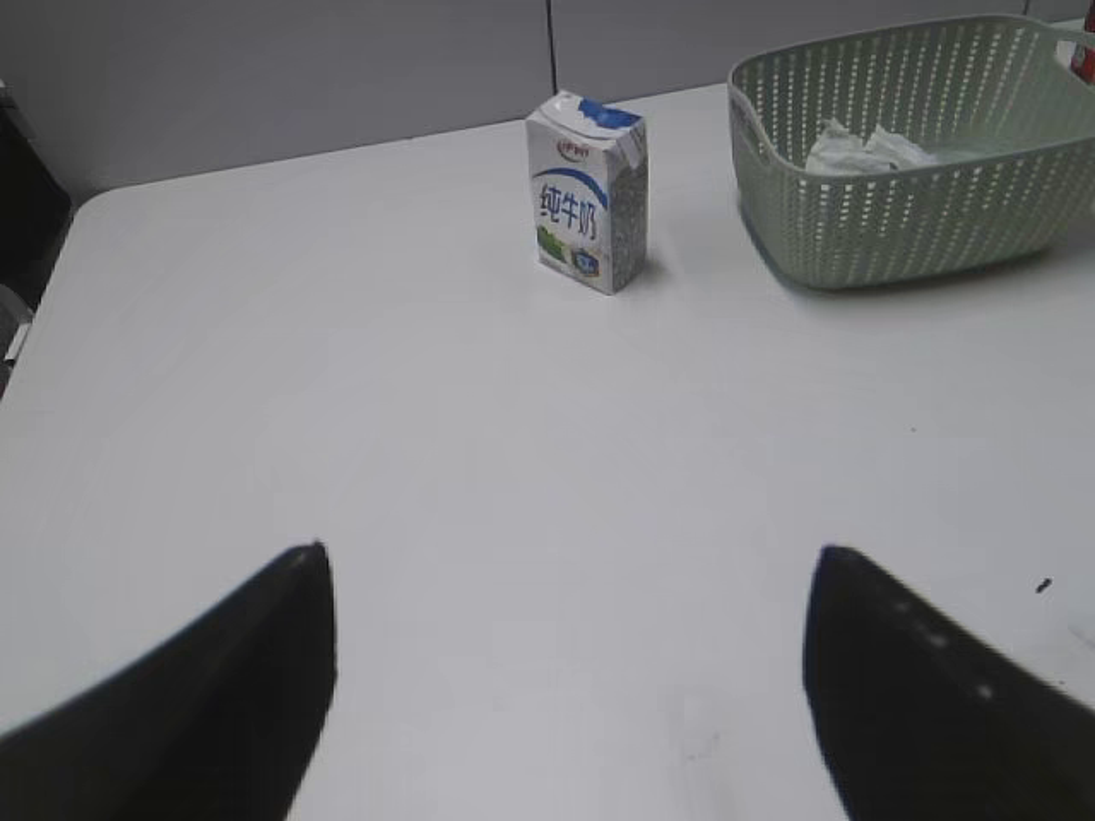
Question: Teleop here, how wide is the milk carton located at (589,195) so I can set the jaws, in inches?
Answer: 3 inches

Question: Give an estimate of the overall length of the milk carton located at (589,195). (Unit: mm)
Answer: 115 millimetres

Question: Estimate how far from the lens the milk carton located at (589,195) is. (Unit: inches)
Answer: 19 inches

